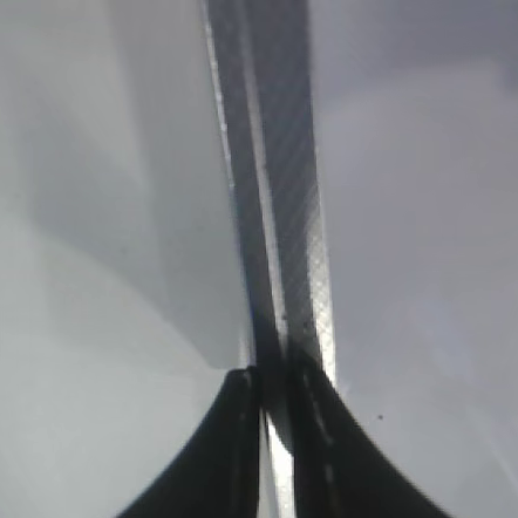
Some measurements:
fingertip line-up move for the grey frame rail near [278, 177]: Left by 0.0 centimetres, up by 4.9 centimetres
remaining stroke from the fingertips to the grey frame rail near [278, 177]: 2.0 centimetres
